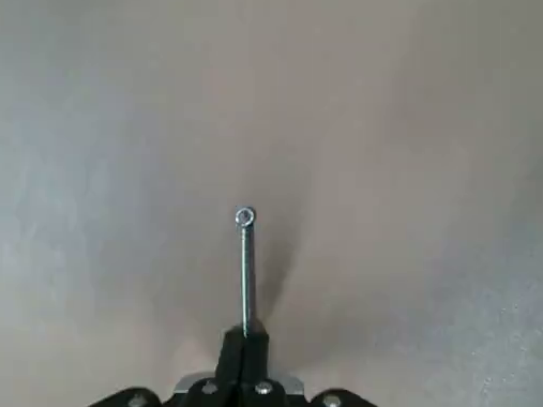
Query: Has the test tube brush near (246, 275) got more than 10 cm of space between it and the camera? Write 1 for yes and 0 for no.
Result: 1
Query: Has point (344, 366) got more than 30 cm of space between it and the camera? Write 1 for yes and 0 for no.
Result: 0
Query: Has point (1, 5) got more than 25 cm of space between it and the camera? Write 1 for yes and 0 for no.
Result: 0
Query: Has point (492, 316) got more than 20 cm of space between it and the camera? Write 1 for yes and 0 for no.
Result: 0
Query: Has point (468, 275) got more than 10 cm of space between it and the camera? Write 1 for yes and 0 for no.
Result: 1
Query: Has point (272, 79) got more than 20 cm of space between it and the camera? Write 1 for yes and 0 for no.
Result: 0
